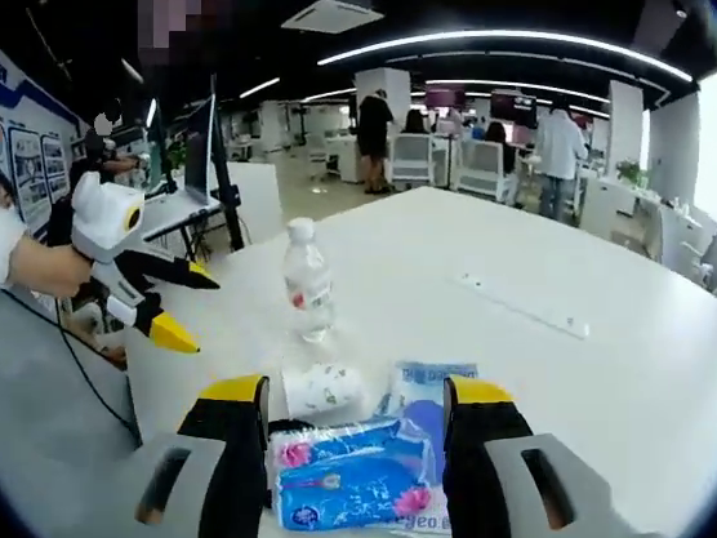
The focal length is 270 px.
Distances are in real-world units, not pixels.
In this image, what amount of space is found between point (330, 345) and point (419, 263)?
28.1 cm

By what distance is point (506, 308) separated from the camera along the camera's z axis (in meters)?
0.424

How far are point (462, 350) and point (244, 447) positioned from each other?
35.0 centimetres

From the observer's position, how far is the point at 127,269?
0.727ft

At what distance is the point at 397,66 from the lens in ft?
14.388

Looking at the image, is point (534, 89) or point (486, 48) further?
point (534, 89)

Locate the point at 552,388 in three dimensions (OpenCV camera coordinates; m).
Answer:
(0.259, 0.161, 0.271)

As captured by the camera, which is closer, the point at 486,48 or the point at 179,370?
the point at 179,370

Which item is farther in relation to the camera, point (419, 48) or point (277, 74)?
point (277, 74)

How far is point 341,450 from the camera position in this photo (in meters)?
0.214

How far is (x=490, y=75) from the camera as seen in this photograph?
3854 millimetres

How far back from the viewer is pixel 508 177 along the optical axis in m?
2.252

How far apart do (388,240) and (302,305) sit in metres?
0.378

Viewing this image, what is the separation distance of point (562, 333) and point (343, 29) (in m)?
4.032

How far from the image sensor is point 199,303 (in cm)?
46.5

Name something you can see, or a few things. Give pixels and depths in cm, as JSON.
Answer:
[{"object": "blue packet", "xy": [347, 488], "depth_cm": 17.4}]

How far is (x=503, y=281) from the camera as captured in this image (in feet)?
1.624

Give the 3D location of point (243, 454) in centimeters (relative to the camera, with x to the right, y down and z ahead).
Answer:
(-3.3, 5.4, 6.0)
